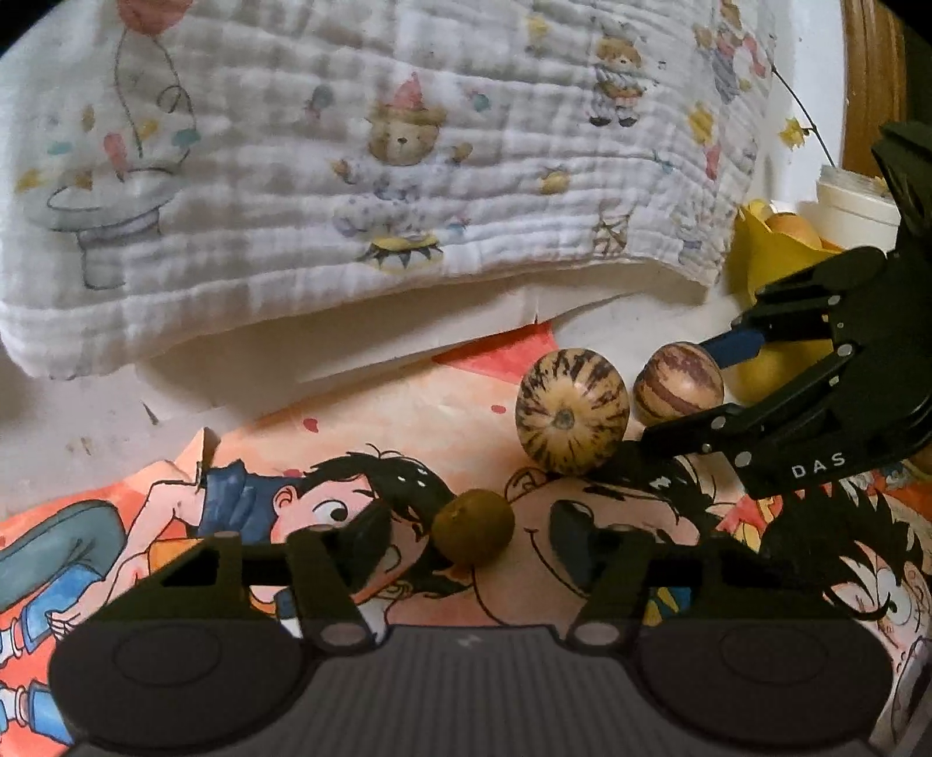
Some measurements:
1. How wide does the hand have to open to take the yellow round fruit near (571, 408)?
47mm
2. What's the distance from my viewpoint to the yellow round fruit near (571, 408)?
Close to 165mm.
